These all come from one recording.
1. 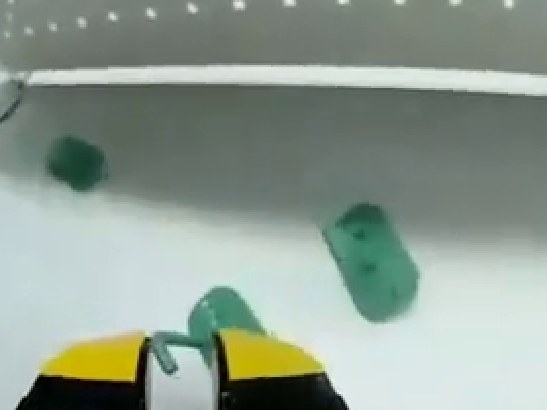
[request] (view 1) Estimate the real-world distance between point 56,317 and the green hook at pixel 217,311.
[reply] The segment joining point 56,317 and the green hook at pixel 217,311 has a length of 7.5 cm.
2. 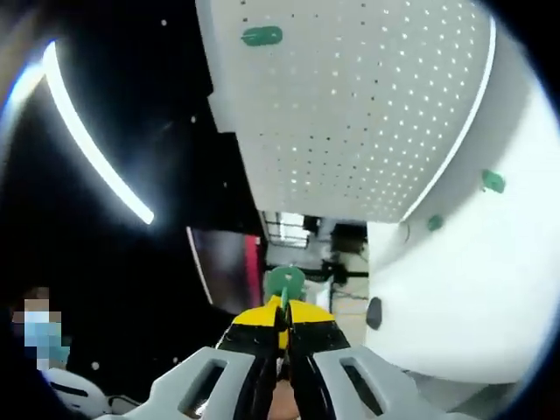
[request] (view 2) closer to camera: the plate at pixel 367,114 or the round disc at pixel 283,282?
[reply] The plate at pixel 367,114 and the round disc at pixel 283,282 differ in depth, and the closer of them is the round disc.
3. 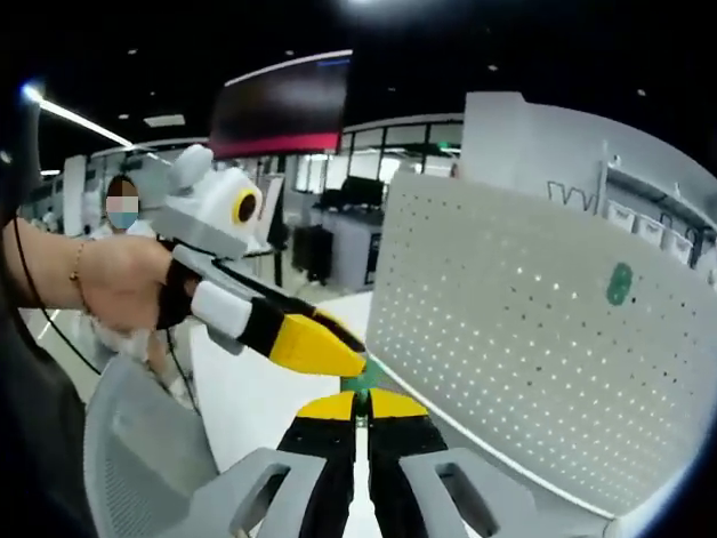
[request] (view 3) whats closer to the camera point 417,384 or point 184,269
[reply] Between point 184,269 and point 417,384, the nearer to the camera turns out to be point 184,269.
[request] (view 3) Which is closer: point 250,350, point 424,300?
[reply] For point 250,350 versus point 424,300, closer to the camera is point 424,300.
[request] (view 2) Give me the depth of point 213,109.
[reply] Measured from the camera, point 213,109 is 255.5 cm away.
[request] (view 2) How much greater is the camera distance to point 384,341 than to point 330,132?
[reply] The extra depth of point 384,341 over point 330,132 is 11.1 cm.
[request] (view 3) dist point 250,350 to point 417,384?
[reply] Point 250,350 and point 417,384 are 34.6 cm apart.
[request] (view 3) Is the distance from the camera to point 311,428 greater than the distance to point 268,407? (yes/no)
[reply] no
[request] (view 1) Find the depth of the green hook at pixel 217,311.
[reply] From where the picture was taken, the green hook at pixel 217,311 is about 14.8 cm away.
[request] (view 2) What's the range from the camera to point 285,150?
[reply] The range from the camera to point 285,150 is 28.8 cm.
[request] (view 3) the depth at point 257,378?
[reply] The distance from the camera to point 257,378 is 38.9 cm.
